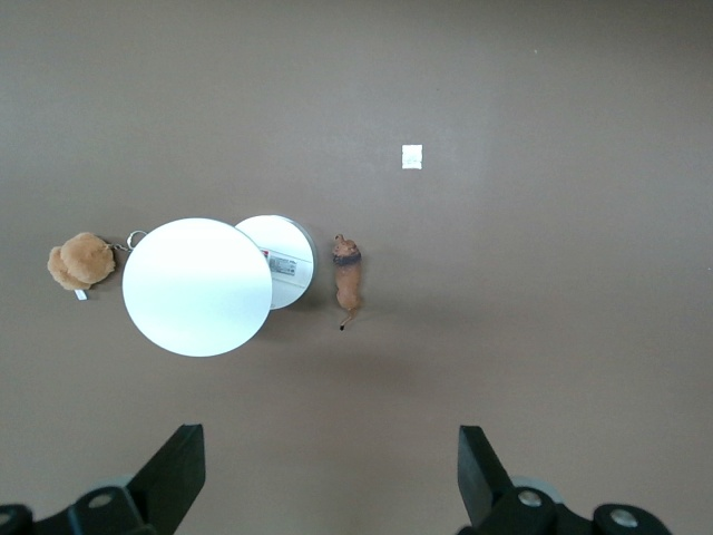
Set the gripper width for the white round-based stand at (196,287): how wide is it (centimeters)? 11.9
Between the white round-based stand at (196,287) and the tan plush at (82,262), how far is it (centimeters)? 28.6
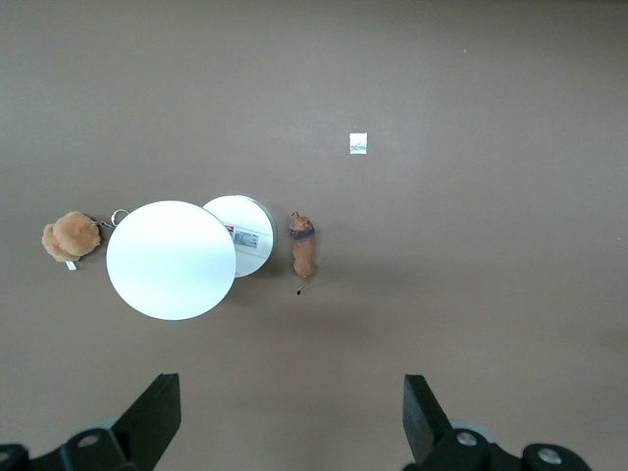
Between the tan plush at (69,239) and the white round-based stand at (171,252), how far is it (centimeters)? 29.0
